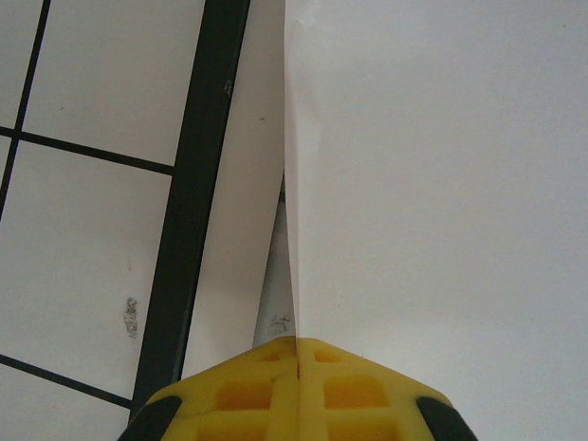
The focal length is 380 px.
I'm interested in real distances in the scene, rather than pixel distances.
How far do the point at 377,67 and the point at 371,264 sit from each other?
0.07m

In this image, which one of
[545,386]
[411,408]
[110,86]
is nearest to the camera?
[411,408]

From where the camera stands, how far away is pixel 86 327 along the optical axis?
0.16m

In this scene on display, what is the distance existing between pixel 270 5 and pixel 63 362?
0.574 feet

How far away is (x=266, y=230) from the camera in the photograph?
148 mm

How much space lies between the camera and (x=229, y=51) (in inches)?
5.89

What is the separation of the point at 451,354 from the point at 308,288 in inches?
2.26

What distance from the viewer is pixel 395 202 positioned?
0.455ft

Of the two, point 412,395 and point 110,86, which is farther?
point 110,86

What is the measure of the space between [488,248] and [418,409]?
9.3 centimetres

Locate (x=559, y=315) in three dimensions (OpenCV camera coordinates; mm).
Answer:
(94, 33, 132)

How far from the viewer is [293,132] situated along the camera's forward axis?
0.14m

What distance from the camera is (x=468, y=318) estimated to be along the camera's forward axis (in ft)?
0.45

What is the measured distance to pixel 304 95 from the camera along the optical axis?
142 mm

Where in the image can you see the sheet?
[443,161]

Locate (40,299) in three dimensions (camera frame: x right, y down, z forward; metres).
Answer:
(-0.113, 0.035, 0.164)

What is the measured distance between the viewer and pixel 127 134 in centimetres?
15.9

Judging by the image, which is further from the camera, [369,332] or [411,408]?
[369,332]
